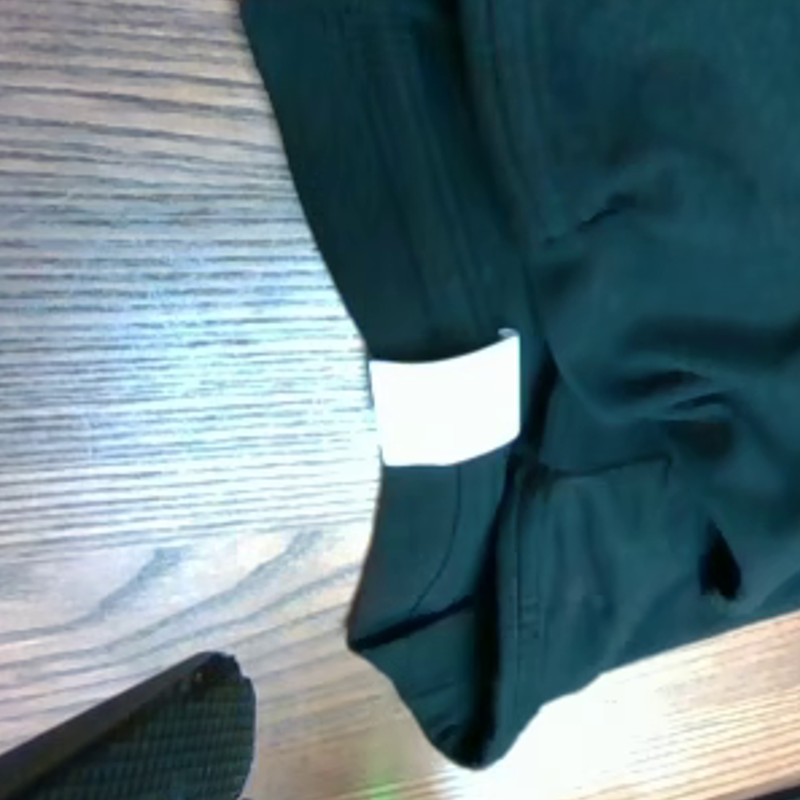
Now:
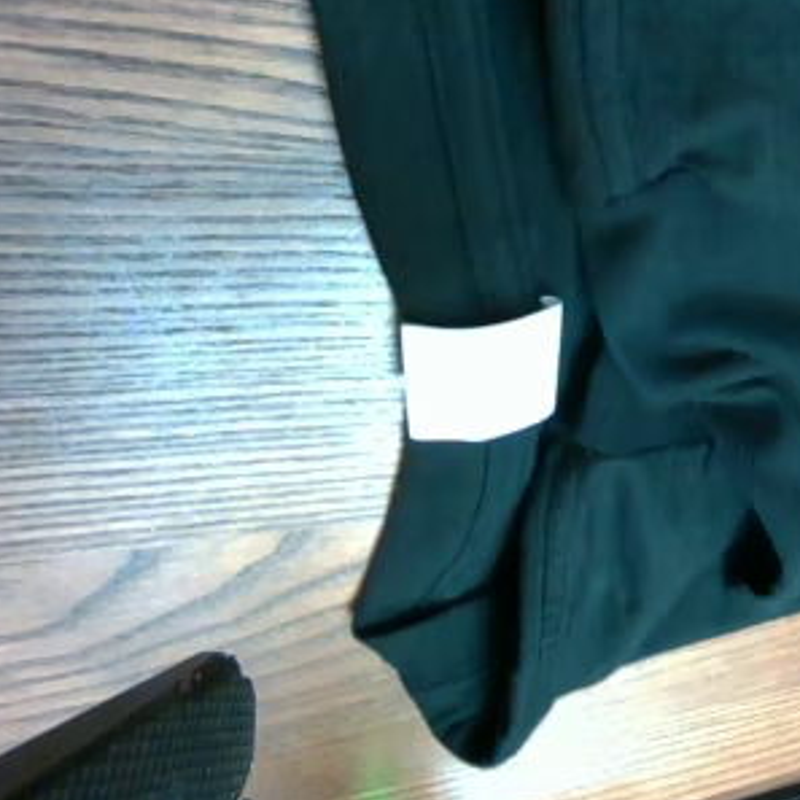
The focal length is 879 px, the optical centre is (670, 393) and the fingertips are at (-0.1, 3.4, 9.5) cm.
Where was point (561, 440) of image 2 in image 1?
[527, 460]
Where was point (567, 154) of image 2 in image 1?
[504, 204]
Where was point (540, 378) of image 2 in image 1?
[502, 404]
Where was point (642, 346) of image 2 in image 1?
[591, 371]
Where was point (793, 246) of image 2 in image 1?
[729, 274]
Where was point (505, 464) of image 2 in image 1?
[476, 484]
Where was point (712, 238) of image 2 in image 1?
[648, 271]
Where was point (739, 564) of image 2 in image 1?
[711, 570]
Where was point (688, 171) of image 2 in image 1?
[619, 212]
